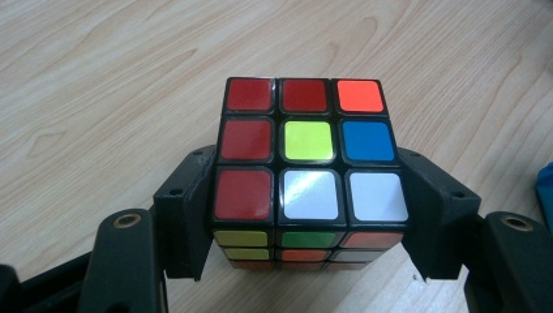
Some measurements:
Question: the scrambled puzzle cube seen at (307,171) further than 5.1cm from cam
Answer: Yes.

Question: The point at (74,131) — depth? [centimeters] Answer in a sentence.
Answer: The point at (74,131) appears at a camera distance of 15.9cm.

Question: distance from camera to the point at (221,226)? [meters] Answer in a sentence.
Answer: The point at (221,226) is at a depth of 0.076m.

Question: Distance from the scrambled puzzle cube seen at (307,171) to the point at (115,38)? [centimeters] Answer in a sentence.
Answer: As the crow flies, the point at (115,38) to the scrambled puzzle cube seen at (307,171) is 18.1cm.

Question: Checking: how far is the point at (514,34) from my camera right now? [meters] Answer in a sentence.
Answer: Along the camera's viewing axis, the point at (514,34) is 0.207m out.

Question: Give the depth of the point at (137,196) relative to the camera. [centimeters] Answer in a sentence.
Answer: Relative to the camera, the point at (137,196) sits at a depth of 14.3cm.

